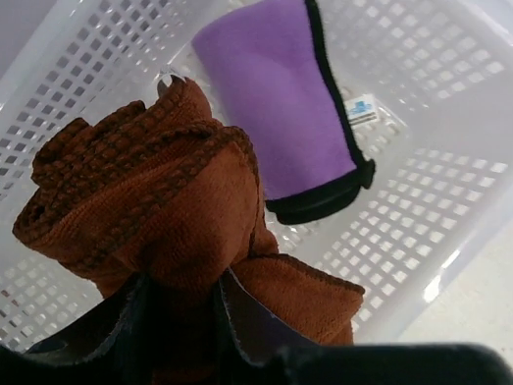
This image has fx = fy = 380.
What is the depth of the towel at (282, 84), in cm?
25.0
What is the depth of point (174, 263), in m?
0.119
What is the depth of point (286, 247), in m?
0.308
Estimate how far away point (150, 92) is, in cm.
30.9
